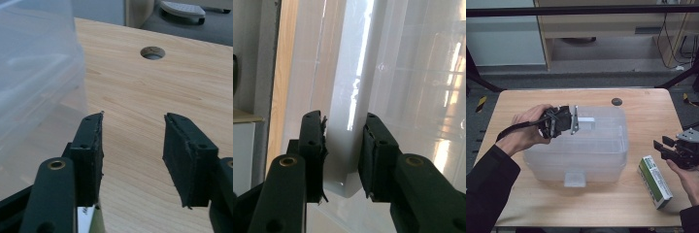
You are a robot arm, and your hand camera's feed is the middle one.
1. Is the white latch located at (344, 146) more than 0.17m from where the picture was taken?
No
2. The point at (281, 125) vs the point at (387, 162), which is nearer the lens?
The point at (387, 162)
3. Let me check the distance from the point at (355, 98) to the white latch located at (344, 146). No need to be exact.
About 0.02m
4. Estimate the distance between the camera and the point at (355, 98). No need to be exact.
About 0.09m
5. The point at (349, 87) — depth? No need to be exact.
About 0.09m
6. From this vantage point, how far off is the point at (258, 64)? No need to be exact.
About 1.50m
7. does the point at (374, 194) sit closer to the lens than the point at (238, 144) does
Yes
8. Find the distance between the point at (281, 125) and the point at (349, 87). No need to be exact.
About 0.40m
